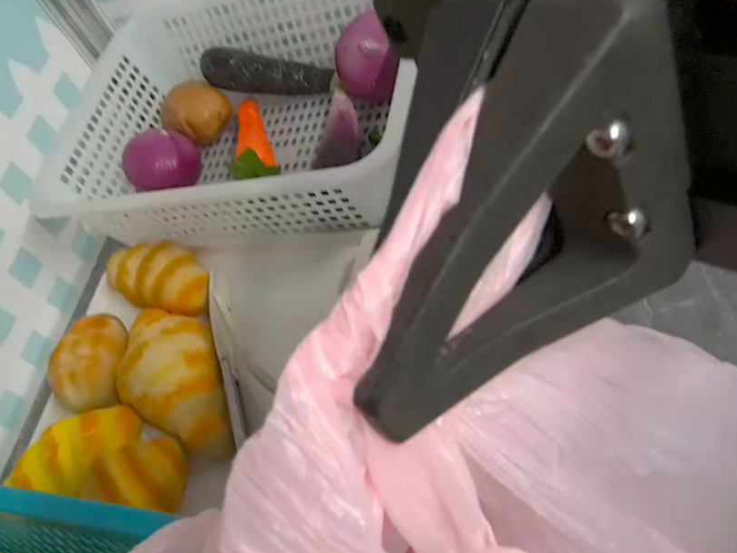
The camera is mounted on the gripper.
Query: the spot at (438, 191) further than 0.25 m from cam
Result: no
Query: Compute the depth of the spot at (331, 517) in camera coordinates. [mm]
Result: The spot at (331, 517) sits about 104 mm away.
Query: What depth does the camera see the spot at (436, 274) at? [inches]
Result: Maybe 4.2 in.
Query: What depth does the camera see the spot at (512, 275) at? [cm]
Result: The depth is 13.0 cm.
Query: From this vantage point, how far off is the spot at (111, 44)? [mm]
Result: Roughly 620 mm.
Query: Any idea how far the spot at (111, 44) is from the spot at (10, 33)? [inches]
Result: I'd say 3.7 in.
